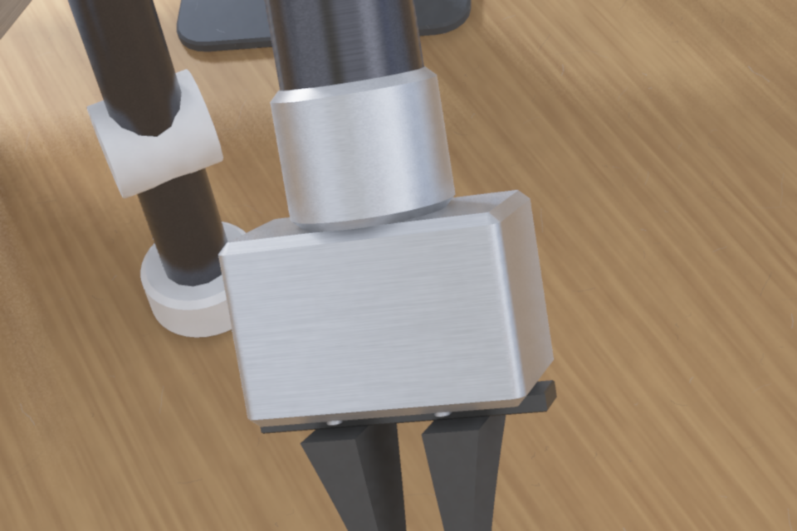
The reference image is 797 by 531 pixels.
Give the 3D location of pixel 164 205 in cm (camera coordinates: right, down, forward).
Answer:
(-13.6, -3.5, 95.6)

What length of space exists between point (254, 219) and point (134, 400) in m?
0.16

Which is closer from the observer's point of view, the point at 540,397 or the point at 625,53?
the point at 540,397

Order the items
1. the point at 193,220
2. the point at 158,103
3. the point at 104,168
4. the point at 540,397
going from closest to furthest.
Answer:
the point at 540,397
the point at 158,103
the point at 193,220
the point at 104,168

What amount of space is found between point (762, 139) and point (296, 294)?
66.3cm

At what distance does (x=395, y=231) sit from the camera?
470 millimetres

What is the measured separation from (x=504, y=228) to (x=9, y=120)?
0.79 m

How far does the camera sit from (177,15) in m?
1.24

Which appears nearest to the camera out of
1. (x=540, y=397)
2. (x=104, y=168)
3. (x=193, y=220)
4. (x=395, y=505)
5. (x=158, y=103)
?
(x=540, y=397)

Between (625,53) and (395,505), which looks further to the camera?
(625,53)

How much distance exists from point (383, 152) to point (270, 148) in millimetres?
673

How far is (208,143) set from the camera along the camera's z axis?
0.93 meters

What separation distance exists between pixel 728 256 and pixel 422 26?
0.30 m

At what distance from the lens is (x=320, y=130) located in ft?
1.54

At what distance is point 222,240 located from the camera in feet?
3.29

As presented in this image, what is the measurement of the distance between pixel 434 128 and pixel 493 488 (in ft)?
0.38

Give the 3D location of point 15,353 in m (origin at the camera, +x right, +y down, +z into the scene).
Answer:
(-0.243, 0.056, 1.041)

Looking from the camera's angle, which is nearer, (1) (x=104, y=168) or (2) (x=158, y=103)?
(2) (x=158, y=103)

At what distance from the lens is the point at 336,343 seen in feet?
1.58

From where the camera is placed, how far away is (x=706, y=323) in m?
0.99

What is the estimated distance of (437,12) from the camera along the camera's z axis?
46.86 inches

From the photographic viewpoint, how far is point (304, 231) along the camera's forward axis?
0.48 metres

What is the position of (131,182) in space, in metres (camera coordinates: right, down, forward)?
(-0.150, -0.047, 0.924)
